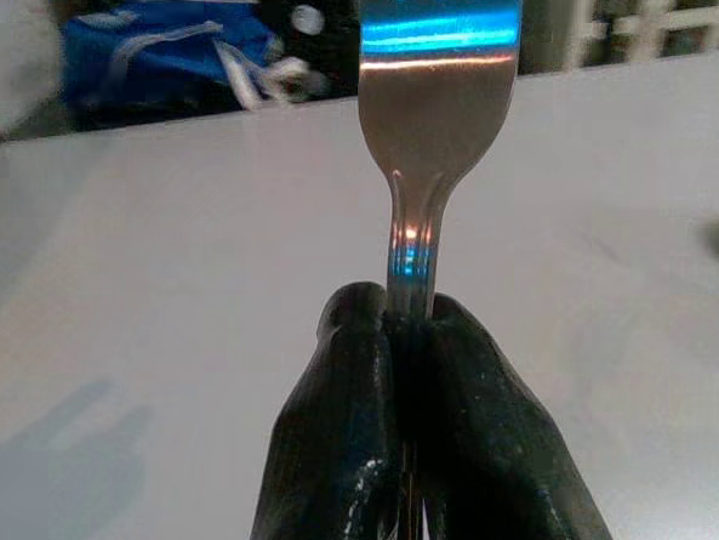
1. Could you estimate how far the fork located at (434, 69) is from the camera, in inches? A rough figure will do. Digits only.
4
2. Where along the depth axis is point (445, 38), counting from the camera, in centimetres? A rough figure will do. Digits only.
9
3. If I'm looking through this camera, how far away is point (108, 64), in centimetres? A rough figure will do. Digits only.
67
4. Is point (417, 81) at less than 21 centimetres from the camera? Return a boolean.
true
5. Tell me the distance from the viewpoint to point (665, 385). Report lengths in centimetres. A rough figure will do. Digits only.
24
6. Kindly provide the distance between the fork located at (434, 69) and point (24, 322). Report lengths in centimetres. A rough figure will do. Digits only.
34
